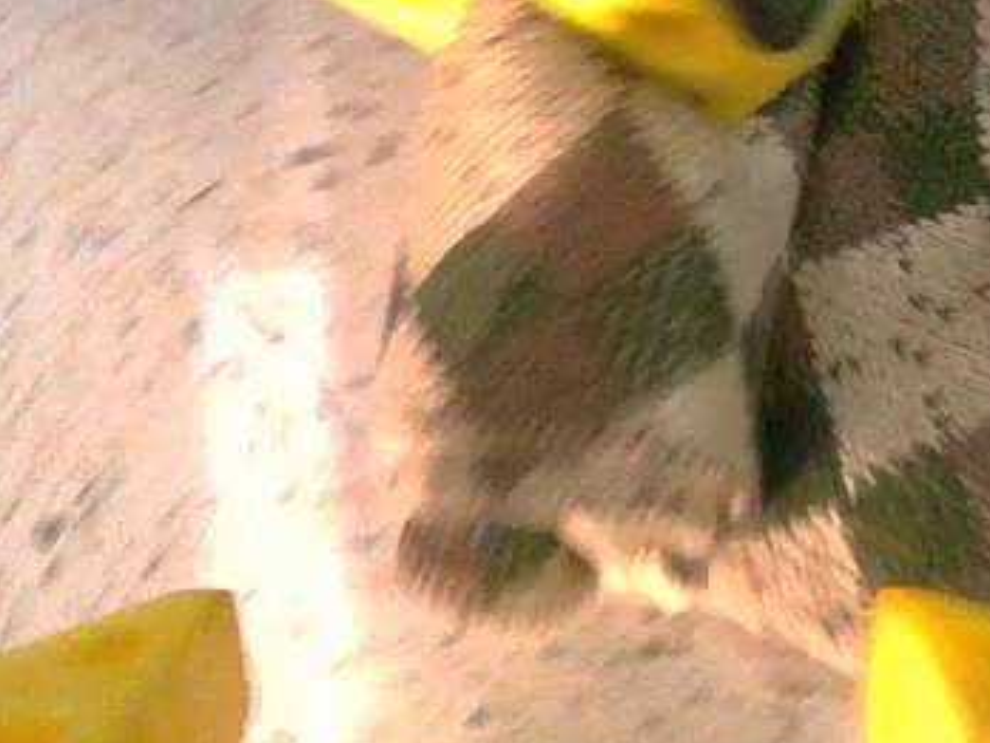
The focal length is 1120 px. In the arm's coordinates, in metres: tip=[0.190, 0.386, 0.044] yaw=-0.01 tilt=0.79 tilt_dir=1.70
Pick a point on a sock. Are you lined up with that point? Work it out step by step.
Sock: pixel (962, 311)
Going straight down, the gripper lands at: (599, 639)
Offset right in the picture ≈ 0.042 m
Offset up in the picture ≈ 0.033 m
Picture right, in the arm's axes = (cos(yaw), sin(yaw)) = (cos(-0.01), sin(-0.01)) = (1.000, -0.010)
Picture up, in the arm's axes = (-sin(yaw), cos(yaw)) = (0.010, 1.000)
Move = offset right × picture right + offset up × picture up = 0.042 × (1.000, -0.010) + 0.033 × (0.010, 1.000) = (0.042, 0.033) m
New position = tip + move = (0.190, 0.386) + (0.042, 0.033) = (0.232, 0.419) m
Distance to move = √(0.042² + 0.033²) = 0.053 m
Lined up (within 0.02 m)? 0.053 ≥ 0.02, so no
